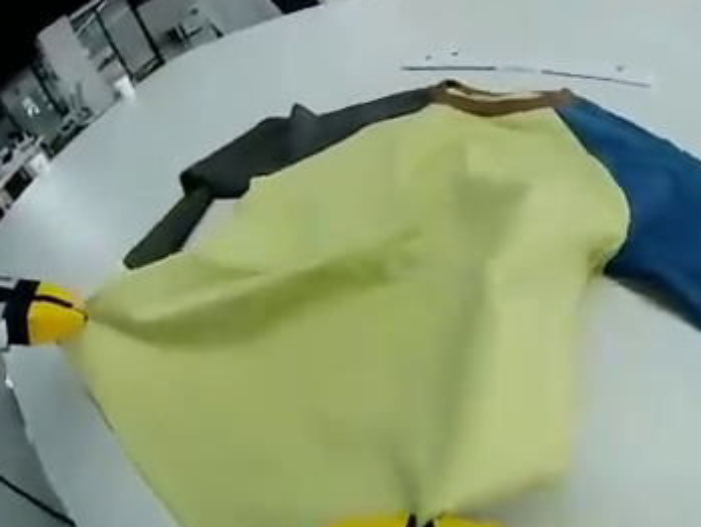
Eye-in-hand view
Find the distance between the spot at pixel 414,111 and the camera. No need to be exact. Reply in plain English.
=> That's 39 cm.
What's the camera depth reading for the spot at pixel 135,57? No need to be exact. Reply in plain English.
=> Somewhere near 537 cm.
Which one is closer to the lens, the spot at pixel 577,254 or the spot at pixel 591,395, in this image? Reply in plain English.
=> I'd say the spot at pixel 591,395.
